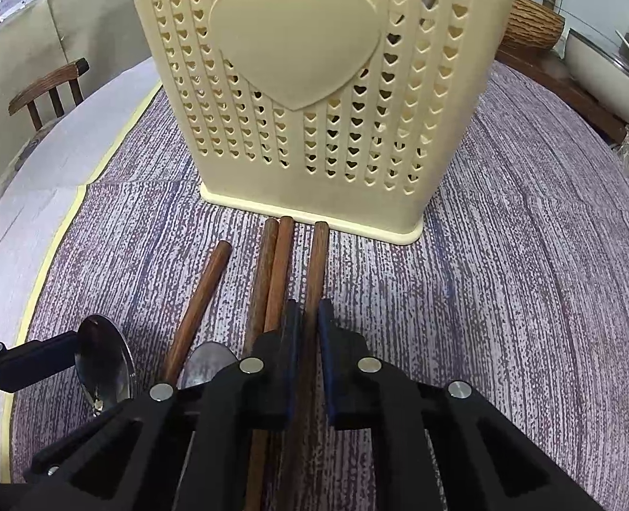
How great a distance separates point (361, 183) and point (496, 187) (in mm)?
120

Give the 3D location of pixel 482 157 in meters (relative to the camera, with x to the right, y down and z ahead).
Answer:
(0.130, -0.072, 0.190)

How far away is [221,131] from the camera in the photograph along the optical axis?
12.1 centimetres

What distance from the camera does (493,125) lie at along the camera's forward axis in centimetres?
22.0

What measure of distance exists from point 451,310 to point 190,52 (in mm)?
161

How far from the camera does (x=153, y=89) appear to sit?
0.25 metres

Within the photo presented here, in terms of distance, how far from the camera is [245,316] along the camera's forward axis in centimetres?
12.9

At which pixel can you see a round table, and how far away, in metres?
[545, 260], 0.146 metres

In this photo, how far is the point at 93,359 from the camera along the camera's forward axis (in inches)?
3.55

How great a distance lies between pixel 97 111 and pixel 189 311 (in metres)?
0.30

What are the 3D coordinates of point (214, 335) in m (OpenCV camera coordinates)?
(-0.045, 0.037, 0.124)

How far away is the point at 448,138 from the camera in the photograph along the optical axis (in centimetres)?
9.4

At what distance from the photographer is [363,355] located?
0.09 meters

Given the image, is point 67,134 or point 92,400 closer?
point 92,400

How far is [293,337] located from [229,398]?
34 millimetres

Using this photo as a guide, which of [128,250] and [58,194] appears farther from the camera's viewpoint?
[58,194]

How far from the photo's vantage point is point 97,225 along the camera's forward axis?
0.513ft
